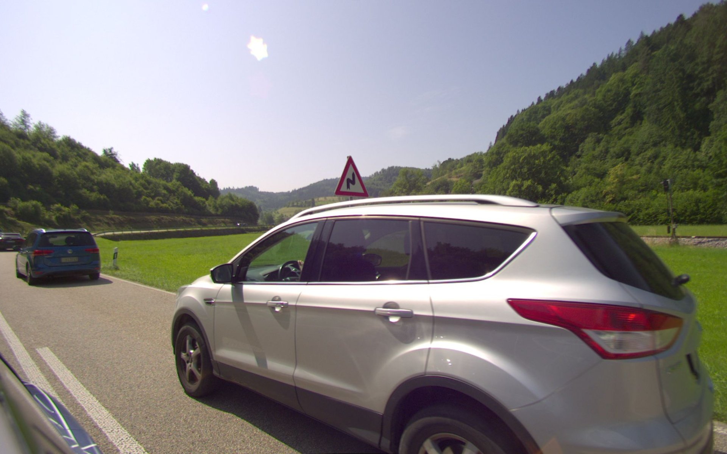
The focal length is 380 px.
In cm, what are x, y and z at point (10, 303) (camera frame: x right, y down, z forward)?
(-764, 166, 831)

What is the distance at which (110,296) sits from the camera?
29.6 feet

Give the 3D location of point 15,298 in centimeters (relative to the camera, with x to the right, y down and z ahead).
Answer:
(-815, 168, 899)

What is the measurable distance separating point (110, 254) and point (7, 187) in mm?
96485

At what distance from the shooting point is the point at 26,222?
243ft

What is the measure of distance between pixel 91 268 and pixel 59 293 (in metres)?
1.04

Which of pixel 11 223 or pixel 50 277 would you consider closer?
pixel 50 277

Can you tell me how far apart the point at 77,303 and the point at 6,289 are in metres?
4.26

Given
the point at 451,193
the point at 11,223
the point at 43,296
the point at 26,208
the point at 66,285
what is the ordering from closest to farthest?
1. the point at 451,193
2. the point at 43,296
3. the point at 66,285
4. the point at 11,223
5. the point at 26,208

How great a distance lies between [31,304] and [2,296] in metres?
2.19

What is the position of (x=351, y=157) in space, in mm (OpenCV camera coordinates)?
(-125, -1217, 6883)

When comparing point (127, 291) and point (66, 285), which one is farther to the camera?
point (66, 285)

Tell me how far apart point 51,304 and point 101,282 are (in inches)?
131

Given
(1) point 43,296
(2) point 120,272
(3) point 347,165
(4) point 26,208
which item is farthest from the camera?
(4) point 26,208

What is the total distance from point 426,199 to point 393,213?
0.22 m

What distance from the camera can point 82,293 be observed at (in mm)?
9602

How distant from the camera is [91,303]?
8.16 m

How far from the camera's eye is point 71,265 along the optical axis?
33.3ft

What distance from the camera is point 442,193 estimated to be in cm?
211

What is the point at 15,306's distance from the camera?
7849mm

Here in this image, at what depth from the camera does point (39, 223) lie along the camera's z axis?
7744 centimetres

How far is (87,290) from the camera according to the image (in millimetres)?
9940

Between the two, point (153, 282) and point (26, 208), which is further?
point (26, 208)
